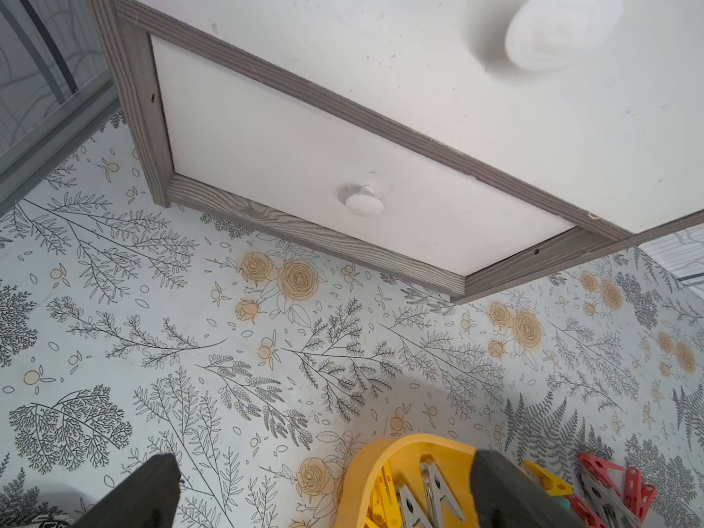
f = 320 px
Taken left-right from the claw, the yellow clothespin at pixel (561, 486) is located 24.5 cm to the right.
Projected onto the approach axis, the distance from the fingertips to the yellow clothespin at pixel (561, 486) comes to 14.0 cm.
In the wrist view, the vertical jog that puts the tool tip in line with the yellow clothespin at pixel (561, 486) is 23.0 cm down.
